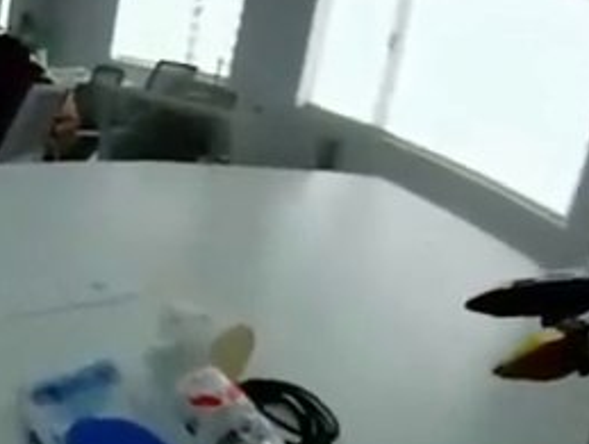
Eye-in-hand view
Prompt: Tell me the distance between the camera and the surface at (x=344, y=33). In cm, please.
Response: The surface at (x=344, y=33) sits about 304.2 centimetres away.

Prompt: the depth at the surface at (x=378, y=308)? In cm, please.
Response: 77.5 centimetres.

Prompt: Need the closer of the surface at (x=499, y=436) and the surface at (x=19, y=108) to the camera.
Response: Should be the surface at (x=499, y=436).

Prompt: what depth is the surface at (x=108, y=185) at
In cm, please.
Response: Depth: 98.0 centimetres.

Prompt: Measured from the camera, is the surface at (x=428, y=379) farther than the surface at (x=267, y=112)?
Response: No.

